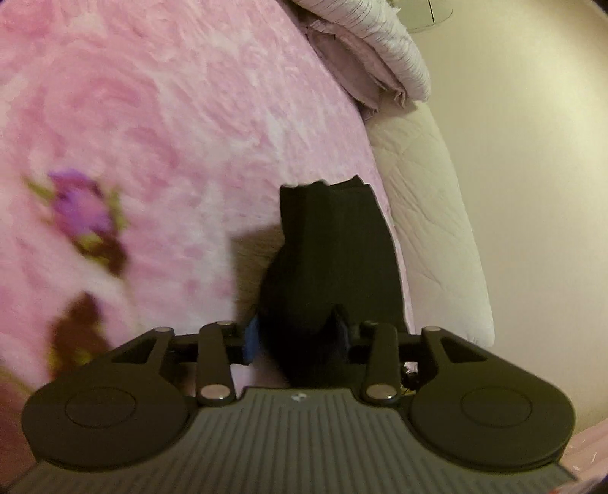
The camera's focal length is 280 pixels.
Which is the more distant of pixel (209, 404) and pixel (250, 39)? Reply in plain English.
Between pixel (209, 404) and pixel (250, 39), the more distant from the lens is pixel (250, 39).
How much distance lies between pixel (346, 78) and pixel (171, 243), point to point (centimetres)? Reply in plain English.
distance from pixel (346, 78) to pixel (171, 243) is roughly 82.9 cm
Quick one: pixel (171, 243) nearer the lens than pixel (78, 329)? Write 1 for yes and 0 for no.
0
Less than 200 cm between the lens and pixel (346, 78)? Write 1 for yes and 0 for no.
1
